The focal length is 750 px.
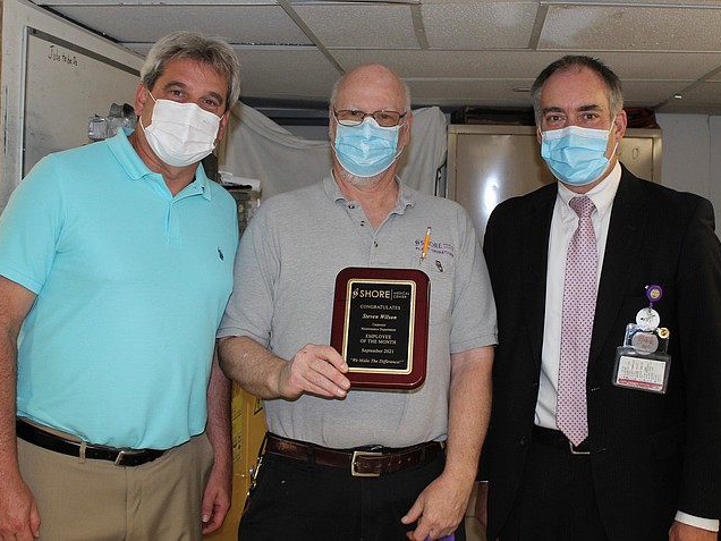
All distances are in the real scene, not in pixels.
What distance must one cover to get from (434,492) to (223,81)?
131cm

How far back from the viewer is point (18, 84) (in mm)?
2740

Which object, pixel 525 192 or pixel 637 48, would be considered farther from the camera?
pixel 525 192

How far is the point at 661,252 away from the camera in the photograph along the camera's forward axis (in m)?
2.09

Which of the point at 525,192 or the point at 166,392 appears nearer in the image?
the point at 166,392

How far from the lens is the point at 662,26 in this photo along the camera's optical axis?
3.04m

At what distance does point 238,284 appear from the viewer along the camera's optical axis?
2.12 m

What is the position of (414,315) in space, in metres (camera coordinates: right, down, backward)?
(0.13, 0.11, -1.84)

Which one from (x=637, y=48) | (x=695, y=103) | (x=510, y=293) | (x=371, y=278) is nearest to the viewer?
(x=371, y=278)

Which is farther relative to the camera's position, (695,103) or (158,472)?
(695,103)

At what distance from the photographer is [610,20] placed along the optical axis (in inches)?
117

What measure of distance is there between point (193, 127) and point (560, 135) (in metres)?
1.08

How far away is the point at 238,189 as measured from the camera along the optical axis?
380 centimetres

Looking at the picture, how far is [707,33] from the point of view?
312 cm

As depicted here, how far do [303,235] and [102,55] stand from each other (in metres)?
1.85

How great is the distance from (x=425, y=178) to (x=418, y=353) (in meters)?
3.51

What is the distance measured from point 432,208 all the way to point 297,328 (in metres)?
0.52

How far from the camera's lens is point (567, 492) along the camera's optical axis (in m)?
2.10

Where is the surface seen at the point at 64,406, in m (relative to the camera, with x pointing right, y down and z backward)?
(-0.76, 0.35, -1.94)

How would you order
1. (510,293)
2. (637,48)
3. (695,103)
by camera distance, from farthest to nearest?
(695,103), (637,48), (510,293)

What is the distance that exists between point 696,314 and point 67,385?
1.67 meters

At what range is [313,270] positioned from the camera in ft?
6.61

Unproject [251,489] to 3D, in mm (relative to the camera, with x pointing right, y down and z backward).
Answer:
(-303, 606, -2084)
